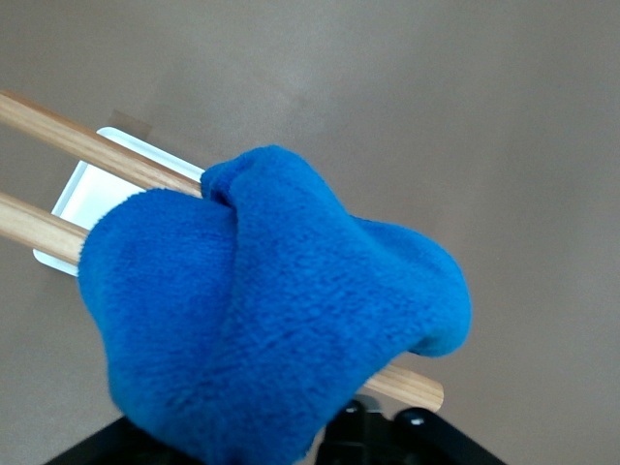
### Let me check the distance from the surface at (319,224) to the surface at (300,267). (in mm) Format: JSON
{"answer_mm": 15}

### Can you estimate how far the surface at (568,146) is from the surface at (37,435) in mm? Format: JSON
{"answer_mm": 493}

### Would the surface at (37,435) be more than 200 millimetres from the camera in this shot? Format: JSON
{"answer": true}

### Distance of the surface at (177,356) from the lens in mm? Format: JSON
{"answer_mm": 87}

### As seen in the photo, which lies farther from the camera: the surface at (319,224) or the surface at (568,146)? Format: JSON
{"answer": "surface at (568,146)"}

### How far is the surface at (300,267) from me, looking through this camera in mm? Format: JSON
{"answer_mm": 92}

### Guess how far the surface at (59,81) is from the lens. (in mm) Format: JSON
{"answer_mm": 269}

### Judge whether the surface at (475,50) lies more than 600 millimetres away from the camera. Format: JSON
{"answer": false}

